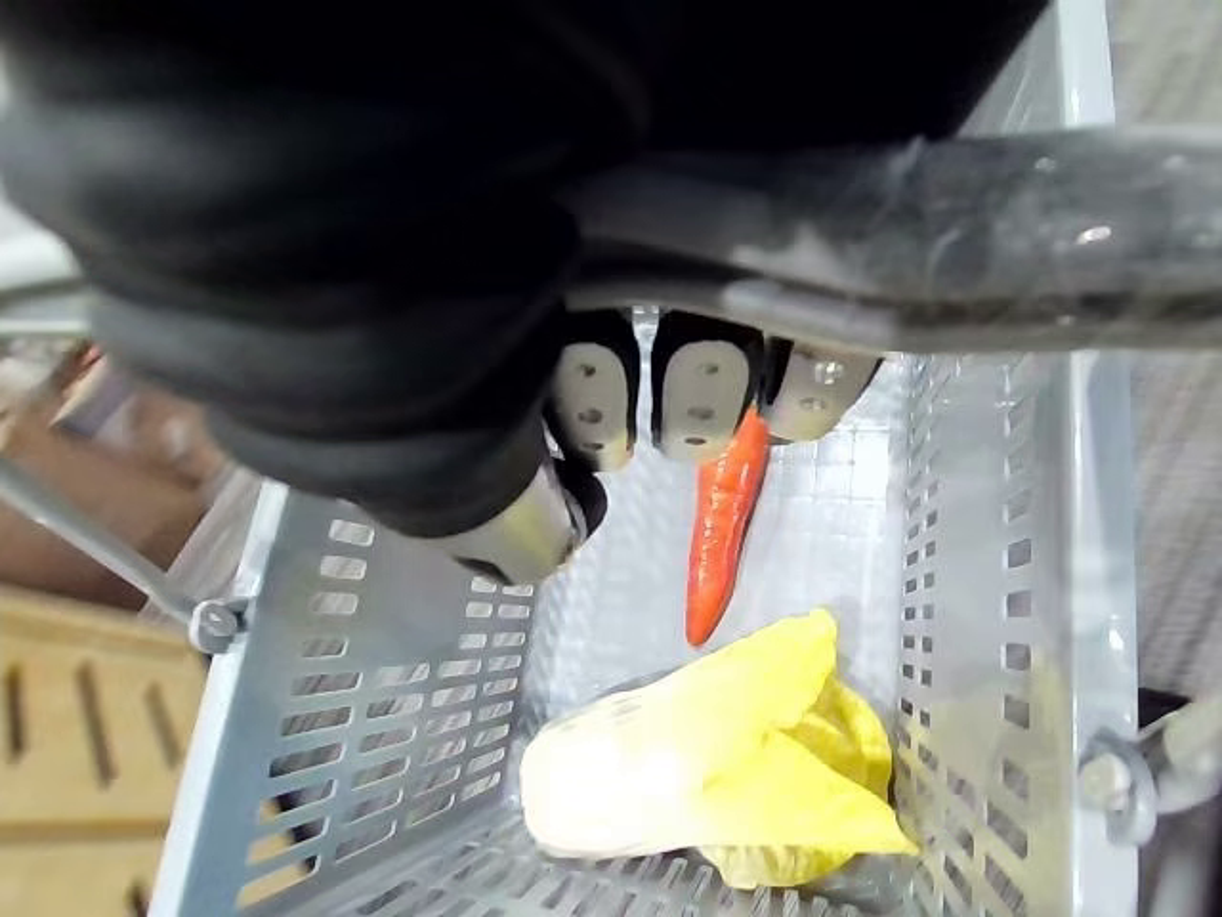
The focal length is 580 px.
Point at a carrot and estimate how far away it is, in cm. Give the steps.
Position in the image: (732, 478)
Endpoints: (695, 520), (743, 533)
Apparent size = sqrt((743 - 695)**2 + (533 - 520)**2) = 50 px
Physical size ~ 2.8 cm
Distance = focal length * physical size / apparent size = 580 * 2.8 / 50 = 32.5 cm
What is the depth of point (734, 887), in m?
0.26
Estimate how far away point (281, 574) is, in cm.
20.8
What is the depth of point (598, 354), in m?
0.09
